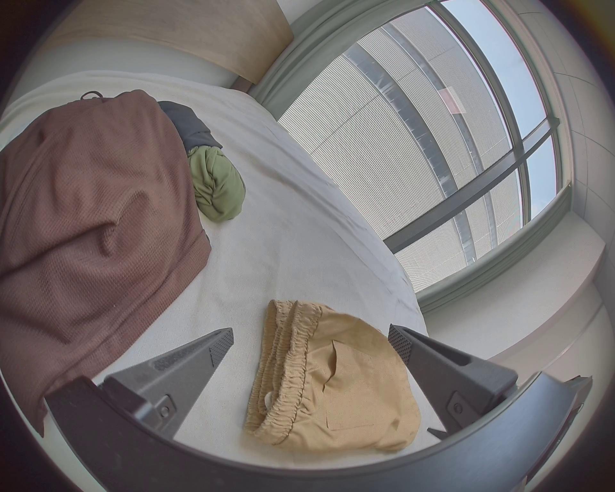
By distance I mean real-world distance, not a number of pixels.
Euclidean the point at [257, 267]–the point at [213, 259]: 63mm
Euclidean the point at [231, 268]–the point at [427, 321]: 2264mm
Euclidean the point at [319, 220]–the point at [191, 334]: 410mm
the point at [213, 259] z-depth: 187mm
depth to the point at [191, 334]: 126mm
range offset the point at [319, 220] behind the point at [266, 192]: 122mm
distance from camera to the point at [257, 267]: 231mm
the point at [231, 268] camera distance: 200mm
